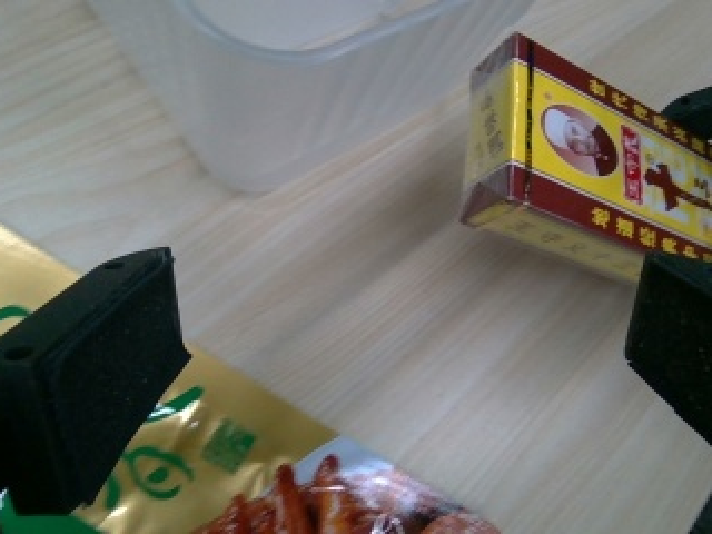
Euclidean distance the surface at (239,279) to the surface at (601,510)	17 centimetres
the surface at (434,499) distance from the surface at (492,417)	4 centimetres
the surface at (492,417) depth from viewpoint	19 centimetres
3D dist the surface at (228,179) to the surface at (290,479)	11 centimetres
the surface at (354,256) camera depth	20 centimetres
